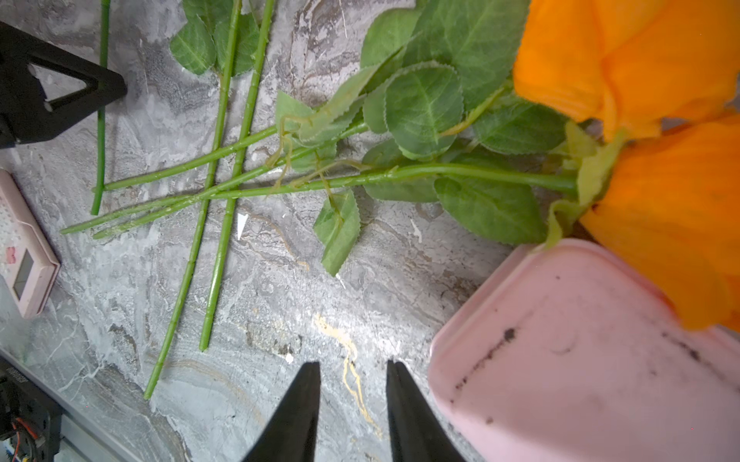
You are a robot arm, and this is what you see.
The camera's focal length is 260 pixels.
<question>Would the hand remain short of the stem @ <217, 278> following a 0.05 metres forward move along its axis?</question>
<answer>yes</answer>
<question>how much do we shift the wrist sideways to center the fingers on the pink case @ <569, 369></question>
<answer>0.079 metres to the right</answer>
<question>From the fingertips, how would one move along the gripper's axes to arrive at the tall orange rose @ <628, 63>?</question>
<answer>0.070 metres to the right, 0.093 metres up, 0.015 metres forward</answer>
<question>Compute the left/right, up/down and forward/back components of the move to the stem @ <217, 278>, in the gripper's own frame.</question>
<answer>0.104 metres to the left, 0.030 metres down, 0.093 metres forward</answer>
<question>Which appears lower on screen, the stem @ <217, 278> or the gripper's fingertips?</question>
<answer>the gripper's fingertips</answer>
